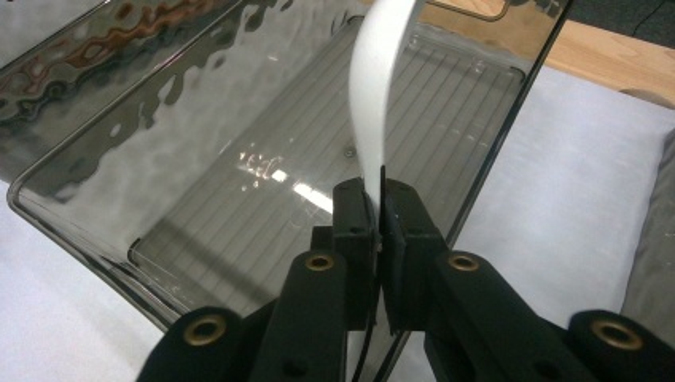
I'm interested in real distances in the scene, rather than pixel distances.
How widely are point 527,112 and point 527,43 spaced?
1.82 inches

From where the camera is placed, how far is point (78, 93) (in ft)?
0.659

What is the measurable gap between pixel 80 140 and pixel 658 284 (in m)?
0.257

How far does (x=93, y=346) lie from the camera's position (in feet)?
0.572

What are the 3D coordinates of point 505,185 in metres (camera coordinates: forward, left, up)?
(0.207, -0.101, 0.003)

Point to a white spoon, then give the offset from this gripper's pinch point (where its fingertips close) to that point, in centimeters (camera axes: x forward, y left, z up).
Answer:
[374,88], offset (-2.1, -0.1, 3.4)

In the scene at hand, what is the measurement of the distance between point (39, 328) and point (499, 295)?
0.743 feet

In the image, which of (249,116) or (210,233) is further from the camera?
(249,116)

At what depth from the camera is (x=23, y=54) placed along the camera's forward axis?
17.2 cm

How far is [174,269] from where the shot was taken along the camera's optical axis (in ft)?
0.629

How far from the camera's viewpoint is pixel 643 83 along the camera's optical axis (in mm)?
264

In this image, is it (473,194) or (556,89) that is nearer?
(473,194)

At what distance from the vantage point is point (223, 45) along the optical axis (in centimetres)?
18.9

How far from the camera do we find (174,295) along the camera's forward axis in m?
0.184

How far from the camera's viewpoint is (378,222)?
9.4 centimetres

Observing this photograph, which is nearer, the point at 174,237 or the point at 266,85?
the point at 174,237

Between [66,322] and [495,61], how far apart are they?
316 mm

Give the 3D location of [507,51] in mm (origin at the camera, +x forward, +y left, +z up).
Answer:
(246, -122, 99)
